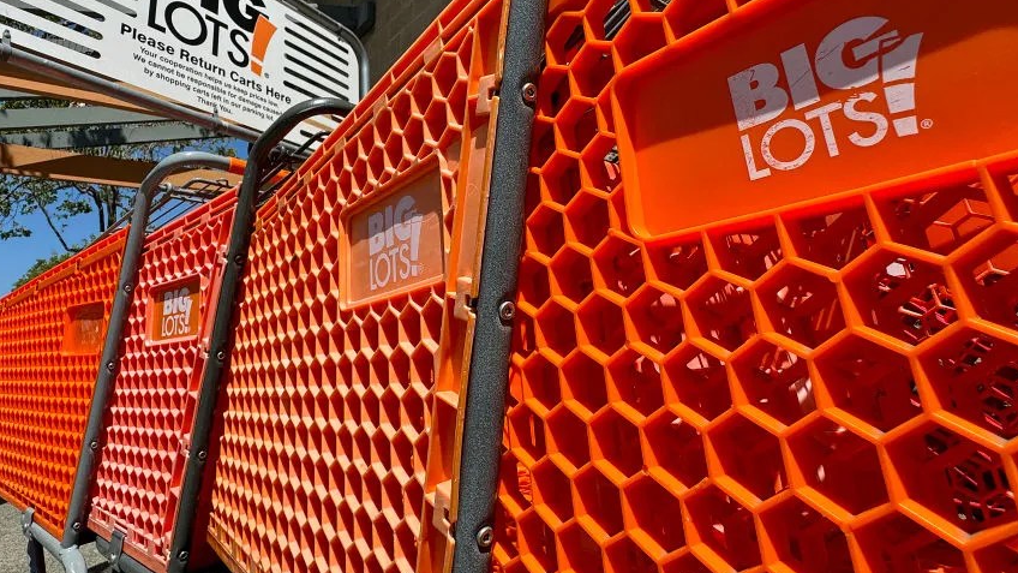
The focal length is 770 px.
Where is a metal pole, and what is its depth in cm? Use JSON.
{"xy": [229, 316], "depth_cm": 101.2}
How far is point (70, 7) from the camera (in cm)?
143.1
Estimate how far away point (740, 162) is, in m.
0.479
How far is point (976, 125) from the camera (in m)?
0.404
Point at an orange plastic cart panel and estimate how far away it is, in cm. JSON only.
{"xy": [162, 391], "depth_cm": 112.6}
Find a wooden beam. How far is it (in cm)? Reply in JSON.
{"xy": [77, 166], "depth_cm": 294.8}
